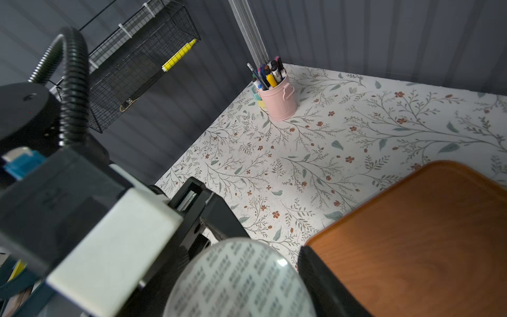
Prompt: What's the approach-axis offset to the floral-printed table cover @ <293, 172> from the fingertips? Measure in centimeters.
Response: 31.8 cm or so.

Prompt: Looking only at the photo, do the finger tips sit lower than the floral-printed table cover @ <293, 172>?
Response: Yes.

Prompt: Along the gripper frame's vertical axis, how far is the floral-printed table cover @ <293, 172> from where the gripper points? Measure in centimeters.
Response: Move 14.5 cm down.

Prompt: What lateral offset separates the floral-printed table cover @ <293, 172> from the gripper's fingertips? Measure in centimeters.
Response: It's 11.6 cm right.

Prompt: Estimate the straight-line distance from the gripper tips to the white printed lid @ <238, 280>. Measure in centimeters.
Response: 2.8 cm.

